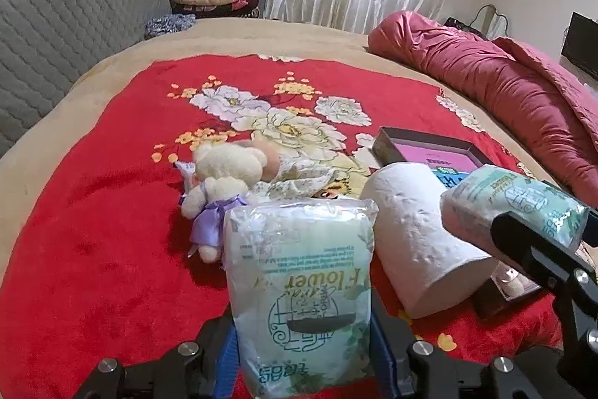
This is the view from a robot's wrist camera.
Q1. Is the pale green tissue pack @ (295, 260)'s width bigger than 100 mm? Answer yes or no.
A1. no

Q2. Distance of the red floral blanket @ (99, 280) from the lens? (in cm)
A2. 18.5 cm

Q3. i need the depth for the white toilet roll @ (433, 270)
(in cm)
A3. 18.6 cm

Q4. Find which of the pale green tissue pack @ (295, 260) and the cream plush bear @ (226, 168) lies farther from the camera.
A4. the cream plush bear

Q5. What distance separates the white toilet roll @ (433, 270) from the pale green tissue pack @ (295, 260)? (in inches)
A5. 5.3 in

